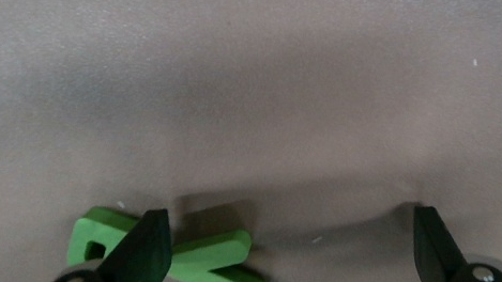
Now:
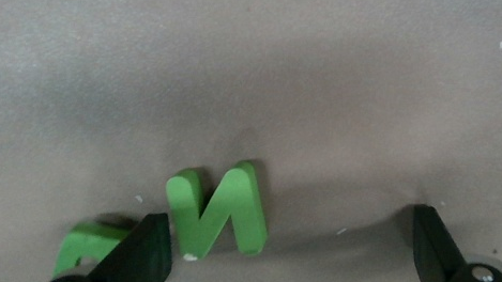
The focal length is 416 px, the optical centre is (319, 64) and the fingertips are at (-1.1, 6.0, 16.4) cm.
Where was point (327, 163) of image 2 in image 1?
[325, 160]
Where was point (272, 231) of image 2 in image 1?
[272, 225]
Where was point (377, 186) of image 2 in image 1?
[375, 183]
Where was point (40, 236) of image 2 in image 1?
[50, 224]
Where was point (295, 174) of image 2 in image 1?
[294, 171]
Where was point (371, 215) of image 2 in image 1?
[370, 210]
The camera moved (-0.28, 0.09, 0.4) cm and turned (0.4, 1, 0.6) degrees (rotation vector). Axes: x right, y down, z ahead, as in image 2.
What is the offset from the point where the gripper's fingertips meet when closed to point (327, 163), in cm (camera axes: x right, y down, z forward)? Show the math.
Same point in image 1: (325, 160)
Lens distortion: small
Corrected for the turn = (325, 160) rotated by (-0.4, -1, -0.6) degrees = (319, 163)
Disparity in x = 319 - 327 = -8 px, too small to triangulate
Depth ≈ 14.5 cm
Right of the camera = (x - centre x) × depth / focal length = (327 - 319) × 14.5 / 416 = 0.3 cm
Down from the camera = (y - centre y) × depth / focal length = (163 - 64) × 14.5 / 416 = 3.5 cm
Offset = (right, down, depth) - fingertips = (0.3, 3.5, 14.5) - (-1.1, 6.0, 16.4) = (1.4, -2.5, -1.9) cm
Is that point where the fingertips would close? no
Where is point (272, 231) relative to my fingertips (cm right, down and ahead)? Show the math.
Same point in image 1: (272, 225)
Lens distortion: small
Corrected for the turn = (272, 225) rotated by (-0.4, -1, -0.6) degrees = (266, 229)
Disparity in x = 266 - 272 = -6 px, too small to triangulate
Depth ≈ 14.9 cm
Right of the camera = (x - centre x) × depth / focal length = (272 - 319) × 14.9 / 416 = -1.7 cm
Down from the camera = (y - centre y) × depth / focal length = (231 - 64) × 14.9 / 416 = 6.0 cm
Offset = (right, down, depth) - fingertips = (-1.7, 6.0, 14.9) - (-1.1, 6.0, 16.4) = (-0.6, 0.0, -1.5) cm
Is that point where the fingertips would close? yes
